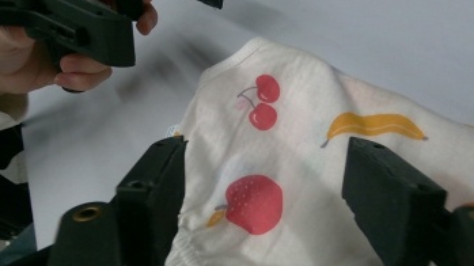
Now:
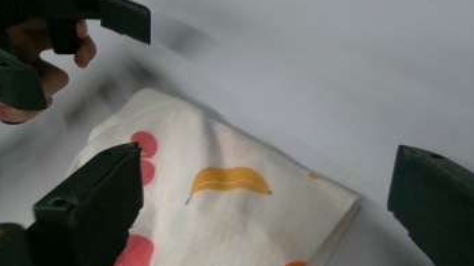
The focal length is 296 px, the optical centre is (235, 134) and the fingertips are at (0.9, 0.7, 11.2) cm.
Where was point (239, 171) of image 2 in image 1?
[383, 118]
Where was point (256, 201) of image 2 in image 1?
[408, 146]
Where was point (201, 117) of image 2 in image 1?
[328, 66]
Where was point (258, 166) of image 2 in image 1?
[408, 112]
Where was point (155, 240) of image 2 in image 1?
[281, 183]
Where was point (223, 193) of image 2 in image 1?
[368, 137]
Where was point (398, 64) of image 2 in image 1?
out of view
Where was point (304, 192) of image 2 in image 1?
[470, 138]
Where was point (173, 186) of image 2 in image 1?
[301, 131]
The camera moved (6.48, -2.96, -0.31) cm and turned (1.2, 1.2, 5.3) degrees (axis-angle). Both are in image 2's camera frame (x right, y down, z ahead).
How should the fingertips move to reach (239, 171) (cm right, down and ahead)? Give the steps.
In image 1: (383, 118)
Lens distortion: small
Corrected for the turn = (383, 118) rotated by (-1.2, -1.2, -5.3) degrees = (373, 111)
Disparity in x = 373 − 239 = 134 px
Pixels from centre = 373 − 235 = 138 px
Depth = (focal length × move right − pixels from centre × move ahead) ÷ disparity = (296 × 6.48 − 138 × (-0.31)) ÷ 134 = (1918.08 − (-42.78)) ÷ 134 = 1960.86 ÷ 134 = 14.6 cm
Right of the camera = (x − centre x) × depth ÷ focal length = (239 − 235) × 14.6 ÷ 296 = 0.2 cm
Down from the camera = (y − centre y) × depth ÷ focal length = (171 − 134) × 14.6 ÷ 296 = 1.8 cm
Offset = (right, down, depth) − fingertips = (0.2, 1.8, 14.6) − (0.9, 0.7, 11.2) = (-0.7, 1.1, 3.4) cm
Would the fingertips close on that exact spot? no
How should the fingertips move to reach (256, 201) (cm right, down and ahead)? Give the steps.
In image 1: (408, 146)
Lens distortion: small
Corrected for the turn = (408, 146) rotated by (-1.2, -1.2, -5.3) degrees = (401, 136)
Disparity in x = 401 − 256 = 145 px
Pixels from centre = 401 − 235 = 166 px
Depth = (focal length × move right − pixels from centre × move ahead) ÷ disparity = (296 × 6.48 − 166 × (-0.31)) ÷ 145 = (1918.08 − (-51.46)) ÷ 145 = 1969.54 ÷ 145 = 13.6 cm
Right of the camera = (x − centre x) × depth ÷ focal length = (256 − 235) × 13.6 ÷ 296 = 1.0 cm
Down from the camera = (y − centre y) × depth ÷ focal length = (201 − 134) × 13.6 ÷ 296 = 3.1 cm
Offset = (right, down, depth) − fingertips = (1.0, 3.1, 13.6) − (0.9, 0.7, 11.2) = (0.1, 2.4, 2.4) cm
Would the fingertips close on that exact spot? no
